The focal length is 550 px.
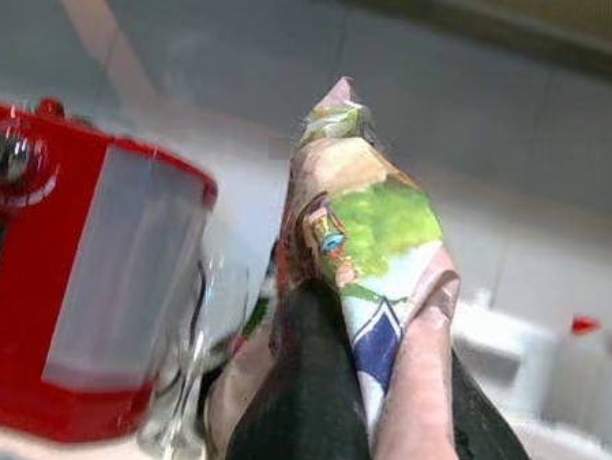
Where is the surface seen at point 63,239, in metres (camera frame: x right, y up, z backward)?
(-0.211, -0.009, -0.480)

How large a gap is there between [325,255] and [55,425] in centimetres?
47.1

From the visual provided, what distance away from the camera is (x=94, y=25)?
74.8 centimetres

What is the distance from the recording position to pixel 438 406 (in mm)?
58

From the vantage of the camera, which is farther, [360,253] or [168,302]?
[168,302]

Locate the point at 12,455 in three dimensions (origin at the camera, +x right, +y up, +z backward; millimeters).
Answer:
(-231, -178, -424)

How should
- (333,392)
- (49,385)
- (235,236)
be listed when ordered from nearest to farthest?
(333,392), (49,385), (235,236)

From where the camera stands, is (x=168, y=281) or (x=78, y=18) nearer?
(x=168, y=281)

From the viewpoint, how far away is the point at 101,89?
0.736 meters

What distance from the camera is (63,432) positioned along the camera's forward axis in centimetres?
46.1

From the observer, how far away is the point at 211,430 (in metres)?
0.106

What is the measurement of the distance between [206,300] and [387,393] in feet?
1.841

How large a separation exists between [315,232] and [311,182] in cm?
1.6

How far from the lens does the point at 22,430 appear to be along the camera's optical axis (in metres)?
0.459

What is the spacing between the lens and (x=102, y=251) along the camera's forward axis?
0.483 m

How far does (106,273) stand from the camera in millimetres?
483

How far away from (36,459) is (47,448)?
0.027m

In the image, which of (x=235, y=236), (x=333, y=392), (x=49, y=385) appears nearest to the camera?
(x=333, y=392)

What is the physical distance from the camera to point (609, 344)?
55.8 centimetres

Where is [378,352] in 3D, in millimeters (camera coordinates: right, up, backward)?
(8, -14, -63)

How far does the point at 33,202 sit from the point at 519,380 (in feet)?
1.430

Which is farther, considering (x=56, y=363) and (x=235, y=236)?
(x=235, y=236)
